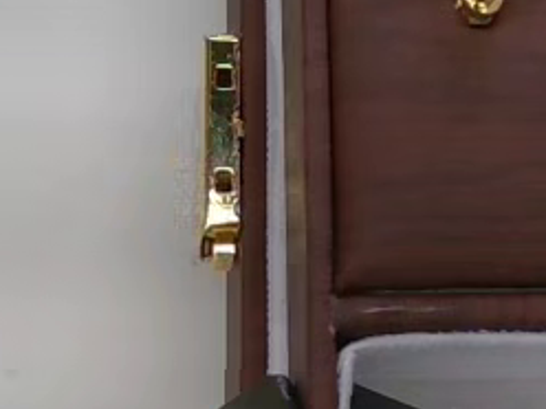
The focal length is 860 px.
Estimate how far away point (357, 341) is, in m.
0.084
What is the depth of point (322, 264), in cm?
8.5
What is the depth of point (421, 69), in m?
0.090
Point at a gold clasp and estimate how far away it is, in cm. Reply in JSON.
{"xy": [221, 152], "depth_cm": 12.9}
